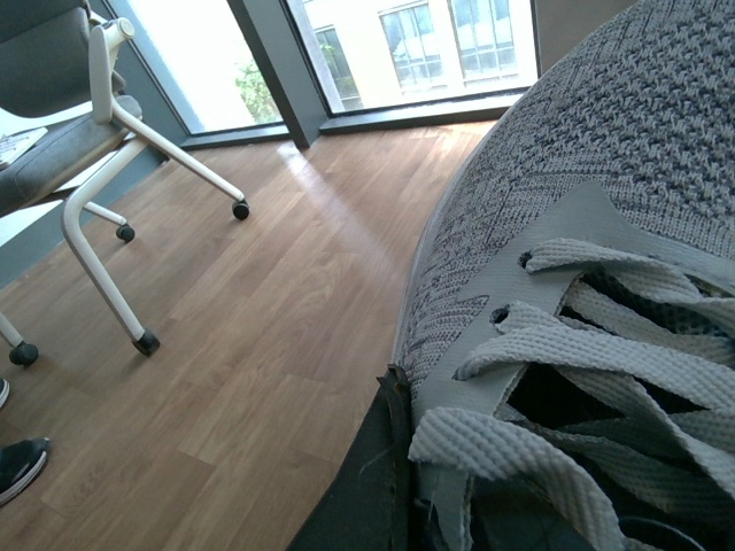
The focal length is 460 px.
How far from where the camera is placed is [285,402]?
0.804 meters

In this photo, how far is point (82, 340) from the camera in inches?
47.10

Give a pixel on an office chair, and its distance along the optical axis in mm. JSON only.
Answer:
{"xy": [105, 127], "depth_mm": 934}

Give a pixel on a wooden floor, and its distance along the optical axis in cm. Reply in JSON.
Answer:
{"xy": [254, 346], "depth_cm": 94.5}

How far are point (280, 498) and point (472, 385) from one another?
0.681 m

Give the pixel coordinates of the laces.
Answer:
(574,346)

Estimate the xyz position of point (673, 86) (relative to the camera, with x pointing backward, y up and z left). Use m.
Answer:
(-0.101, 0.043, -0.068)

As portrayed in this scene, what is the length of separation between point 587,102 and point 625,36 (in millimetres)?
26

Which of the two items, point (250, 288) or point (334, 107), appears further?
point (334, 107)

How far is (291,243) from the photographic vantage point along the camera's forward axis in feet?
3.927

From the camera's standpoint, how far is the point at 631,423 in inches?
3.08

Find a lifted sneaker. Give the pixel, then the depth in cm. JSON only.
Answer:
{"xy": [597, 172], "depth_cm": 9.9}

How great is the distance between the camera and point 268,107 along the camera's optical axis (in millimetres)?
1705

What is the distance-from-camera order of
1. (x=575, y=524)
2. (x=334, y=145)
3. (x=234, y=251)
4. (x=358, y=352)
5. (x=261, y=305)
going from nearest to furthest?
(x=575, y=524)
(x=358, y=352)
(x=261, y=305)
(x=234, y=251)
(x=334, y=145)

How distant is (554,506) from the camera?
6.3 cm

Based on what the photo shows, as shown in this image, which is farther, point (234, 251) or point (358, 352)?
point (234, 251)

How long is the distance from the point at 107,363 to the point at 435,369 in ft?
3.917

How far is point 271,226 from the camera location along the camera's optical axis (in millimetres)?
1305

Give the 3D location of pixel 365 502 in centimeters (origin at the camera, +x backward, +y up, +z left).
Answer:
(-6.1, -2.9, 0.0)

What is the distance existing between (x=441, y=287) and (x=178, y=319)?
111.7 centimetres

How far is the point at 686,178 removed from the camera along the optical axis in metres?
0.089
